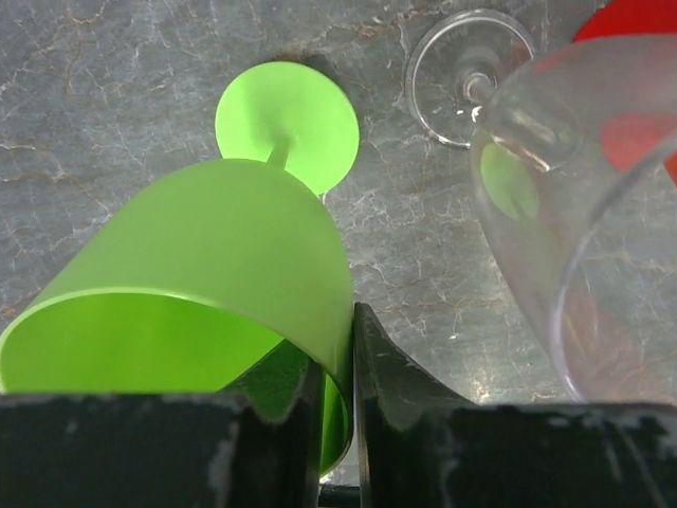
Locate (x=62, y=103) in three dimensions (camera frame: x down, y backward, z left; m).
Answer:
(-0.085, -0.260, 0.156)

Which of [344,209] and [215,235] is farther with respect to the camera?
[344,209]

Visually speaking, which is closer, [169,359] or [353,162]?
[169,359]

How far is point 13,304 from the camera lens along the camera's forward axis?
0.33 m

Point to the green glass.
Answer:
(200, 254)

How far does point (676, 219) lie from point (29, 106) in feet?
1.24

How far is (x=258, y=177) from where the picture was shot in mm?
133

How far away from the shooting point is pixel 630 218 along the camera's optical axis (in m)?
0.26

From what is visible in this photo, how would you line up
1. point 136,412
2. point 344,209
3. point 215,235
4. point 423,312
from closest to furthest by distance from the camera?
point 136,412 < point 215,235 < point 344,209 < point 423,312

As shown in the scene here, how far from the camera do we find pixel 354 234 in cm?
28.0

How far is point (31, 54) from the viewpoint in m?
0.25

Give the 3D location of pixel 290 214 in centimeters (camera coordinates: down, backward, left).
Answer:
(-1.1, -12.5, 1.3)

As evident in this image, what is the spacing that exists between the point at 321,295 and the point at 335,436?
37 mm

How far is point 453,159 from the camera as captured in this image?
25.4cm

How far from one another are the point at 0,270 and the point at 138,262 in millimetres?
292

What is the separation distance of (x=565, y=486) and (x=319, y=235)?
0.10 metres

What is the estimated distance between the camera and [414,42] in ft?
0.75

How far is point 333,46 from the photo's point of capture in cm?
23.4
